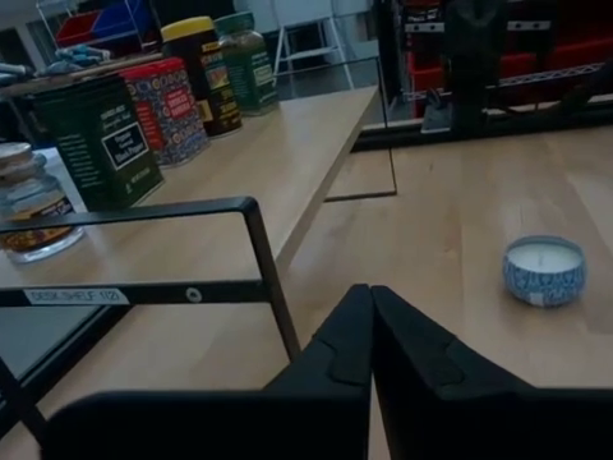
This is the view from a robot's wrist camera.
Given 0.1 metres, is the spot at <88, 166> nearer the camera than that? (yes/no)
No
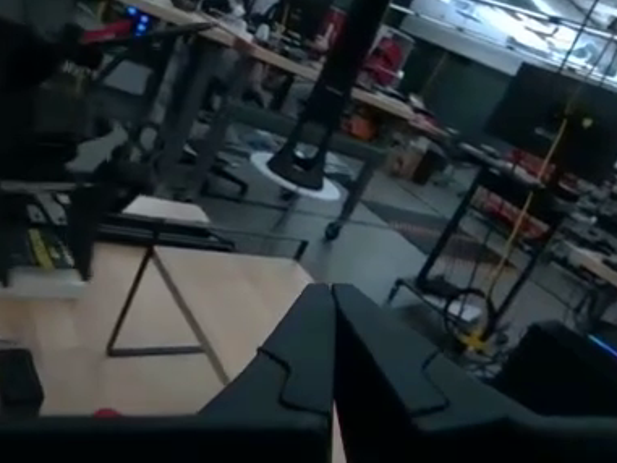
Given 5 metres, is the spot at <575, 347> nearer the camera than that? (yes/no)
Yes
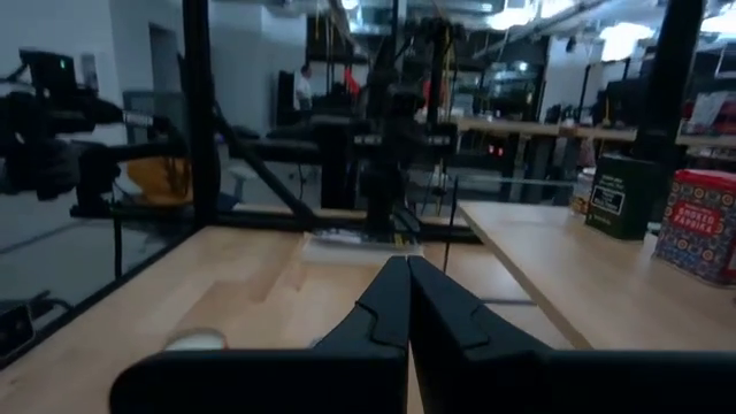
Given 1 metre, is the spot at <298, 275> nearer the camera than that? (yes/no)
Yes
